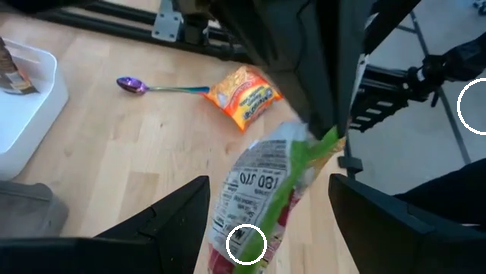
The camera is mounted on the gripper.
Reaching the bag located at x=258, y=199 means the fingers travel 0.4 cm to the left, 0.8 cm down and 0.2 cm back.
